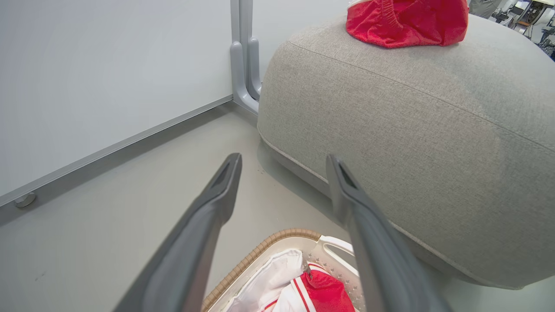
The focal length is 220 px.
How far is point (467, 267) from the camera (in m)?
0.288
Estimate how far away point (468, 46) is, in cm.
31.3
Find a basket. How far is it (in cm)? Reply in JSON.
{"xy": [256, 256], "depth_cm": 27.3}
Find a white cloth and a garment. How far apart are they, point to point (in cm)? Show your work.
White cloth: pixel (278, 270), depth ≈ 31.4 cm
Garment: pixel (403, 19), depth ≈ 30.9 cm
Offset in the image plane ≈ 41.6 cm
Depth offset = 31.4 − 30.9 = 0.5 cm
Straight-line distance = √(offset in the image plane² + depth offset²) = √(41.6² + 0.5²) = 41.6 cm
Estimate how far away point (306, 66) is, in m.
0.353
